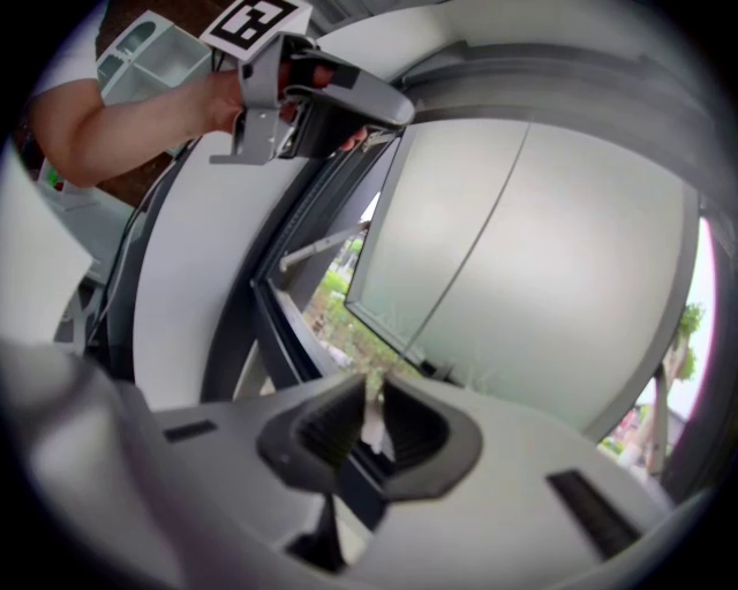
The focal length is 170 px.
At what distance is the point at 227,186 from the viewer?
0.971ft

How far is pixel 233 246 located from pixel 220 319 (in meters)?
0.22

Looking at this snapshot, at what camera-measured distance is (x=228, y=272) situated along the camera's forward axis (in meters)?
0.39

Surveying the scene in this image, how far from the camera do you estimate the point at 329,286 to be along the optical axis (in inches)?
88.72

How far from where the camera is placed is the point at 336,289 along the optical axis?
217.9 cm

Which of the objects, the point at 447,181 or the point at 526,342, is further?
the point at 447,181

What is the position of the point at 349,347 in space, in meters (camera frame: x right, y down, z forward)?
(-0.247, 0.657, 1.892)

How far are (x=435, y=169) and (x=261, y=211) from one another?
490 millimetres

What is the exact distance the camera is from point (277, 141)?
10.7cm

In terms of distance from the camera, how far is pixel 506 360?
0.31m

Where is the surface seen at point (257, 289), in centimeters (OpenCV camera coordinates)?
(-26.7, 0.1, 36.4)

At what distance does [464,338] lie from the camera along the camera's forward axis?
14.89 inches

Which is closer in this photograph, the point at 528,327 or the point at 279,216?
the point at 528,327

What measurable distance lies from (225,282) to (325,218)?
0.34 meters

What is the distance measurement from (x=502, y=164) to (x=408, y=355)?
0.55m

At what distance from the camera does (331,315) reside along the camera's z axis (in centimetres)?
212.2

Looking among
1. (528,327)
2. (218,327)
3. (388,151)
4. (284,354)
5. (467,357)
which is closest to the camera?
(284,354)
